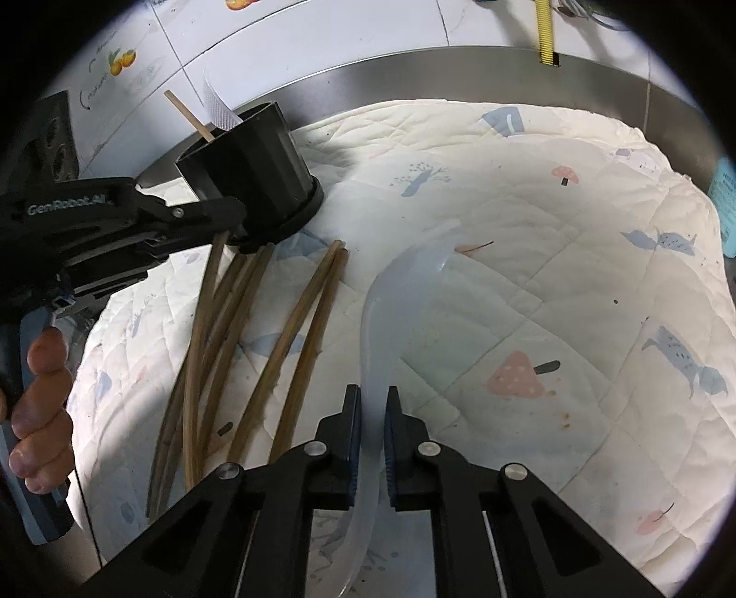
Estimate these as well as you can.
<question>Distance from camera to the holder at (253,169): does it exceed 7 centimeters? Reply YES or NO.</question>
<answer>YES.</answer>
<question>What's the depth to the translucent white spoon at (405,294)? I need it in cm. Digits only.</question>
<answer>15.9</answer>
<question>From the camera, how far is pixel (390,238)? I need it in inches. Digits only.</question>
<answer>7.7</answer>
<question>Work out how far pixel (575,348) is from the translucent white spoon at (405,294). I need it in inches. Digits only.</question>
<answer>3.9</answer>
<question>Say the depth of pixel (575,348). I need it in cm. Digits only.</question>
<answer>11.5</answer>
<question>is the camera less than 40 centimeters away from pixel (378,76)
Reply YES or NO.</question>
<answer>YES.</answer>
